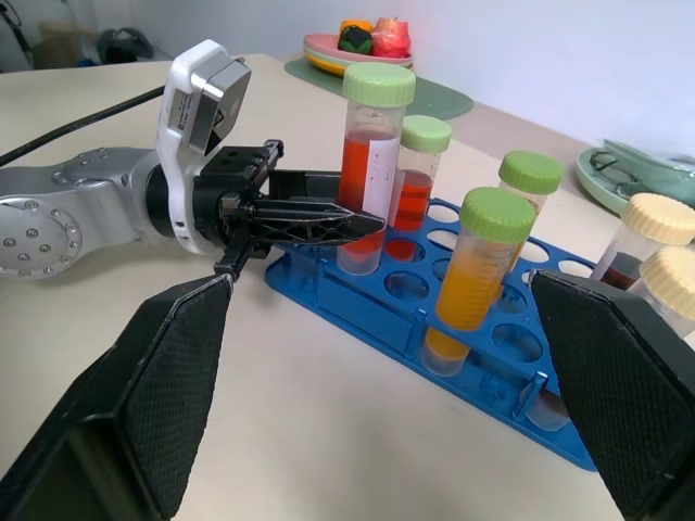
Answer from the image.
### Straight-line distance, pixel (x=445, y=460) to the light green cap seen at (x=379, y=85)?
a: 11.9 cm
b: 19.9 cm
b

### How far is the bright blue plastic rack seen at (x=403, y=308) from me, looking through this camera?
a: 37.7 cm
b: 25.4 cm
c: 56.1 cm
b

### How far into the scene is the light green cap seen at (x=379, y=85), counting from the camera?
a: 9.6 cm
b: 92.7 cm
c: 43.5 cm
d: 20.4 cm
d

### Need the farther of pixel (x=350, y=233) and pixel (x=428, y=167) from the camera.
a: pixel (x=350, y=233)
b: pixel (x=428, y=167)
b

### Tell me which of pixel (x=436, y=355) and pixel (x=329, y=41) sits nearer to the lens.
a: pixel (x=329, y=41)
b: pixel (x=436, y=355)
b

### Please report the distance between the lens and pixel (x=675, y=174).
a: 83.0 cm
b: 51.4 cm
b

